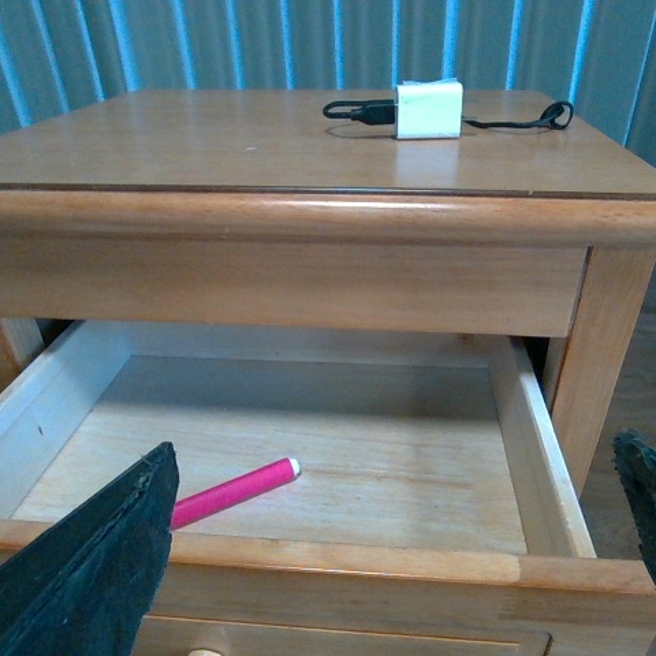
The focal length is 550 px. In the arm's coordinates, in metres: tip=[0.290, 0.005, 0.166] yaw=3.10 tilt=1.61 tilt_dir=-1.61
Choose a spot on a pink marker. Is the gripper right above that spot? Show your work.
Pink marker: at (234, 494)
Spot straight below the gripper: below the image
Gap right in the image ≈ -0.090 m
Gap up in the image ≈ 0.195 m
Image right, in the arm's axes = (cos(yaw), sin(yaw)) = (cos(3.10), sin(3.10)) = (-0.999, 0.042)
Image up, in the arm's axes = (-sin(yaw), cos(yaw)) = (-0.042, -0.999)
Move = gap right · image right + gap up · image up = -0.090 · (-0.999, 0.042) + 0.195 · (-0.042, -0.999) = (0.082, -0.199) m
Target = tip + move = (0.290, 0.005) + (0.082, -0.199) = (0.372, -0.194) m
Distance to move = √(0.082² + (-0.199)²) = 0.215 m
Lined up (within 0.02 m)? 0.215 ≥ 0.02, so no
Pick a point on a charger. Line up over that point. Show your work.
Charger: at (428, 108)
Spot straight below the gripper: below the image
Gap right in the image ≈ 0.049 m
Gap up in the image ≈ 0.337 m
Image right, in the arm's axes = (cos(yaw), sin(yaw)) = (cos(3.10), sin(3.10)) = (-0.999, 0.042)
Image up, in the arm's axes = (-sin(yaw), cos(yaw)) = (-0.042, -0.999)
Move = gap right · image right + gap up · image up = 0.049 · (-0.999, 0.042) + 0.337 · (-0.042, -0.999) = (-0.063, -0.335) m
Target = tip + move = (0.290, 0.005) + (-0.063, -0.335) = (0.227, -0.330) m
Distance to move = √((-0.063)² + (-0.335)²) = 0.341 m
Already lined up (within 0.02 m)? 0.341 ≥ 0.02, so no
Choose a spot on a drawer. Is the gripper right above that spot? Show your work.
Drawer: at (540, 458)
Spot straight below the gripper: below the image
Gap right in the image ≈ 0.100 m
Gap up in the image ≈ 0.168 m
Image right, in the arm's axes = (cos(yaw), sin(yaw)) = (cos(3.10), sin(3.10)) = (-0.999, 0.042)
Image up, in the arm's axes = (-sin(yaw), cos(yaw)) = (-0.042, -0.999)
Move = gap right · image right + gap up · image up = 0.100 · (-0.999, 0.042) + 0.168 · (-0.042, -0.999) = (-0.107, -0.164) m
Target = tip + move = (0.290, 0.005) + (-0.107, -0.164) = (0.183, -0.159) m
Distance to move = √((-0.107)² + (-0.164)²) = 0.196 m
Lined up (within 0.02 m)? 0.196 ≥ 0.02, so no
